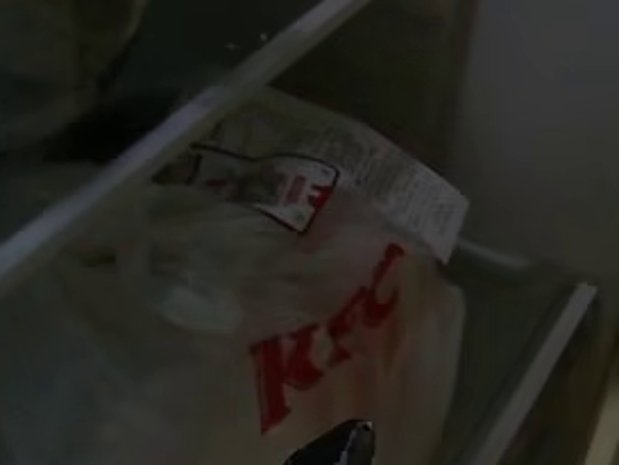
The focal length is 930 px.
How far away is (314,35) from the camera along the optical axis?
254mm

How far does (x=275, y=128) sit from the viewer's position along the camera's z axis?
0.359 m

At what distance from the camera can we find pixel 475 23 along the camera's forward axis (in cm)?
38.0

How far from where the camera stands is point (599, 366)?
45.2 cm

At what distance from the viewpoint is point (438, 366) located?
0.358 meters

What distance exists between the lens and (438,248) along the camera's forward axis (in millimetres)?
352

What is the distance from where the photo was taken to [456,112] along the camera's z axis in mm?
407

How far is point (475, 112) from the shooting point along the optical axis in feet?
1.324

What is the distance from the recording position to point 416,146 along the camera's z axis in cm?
42.4
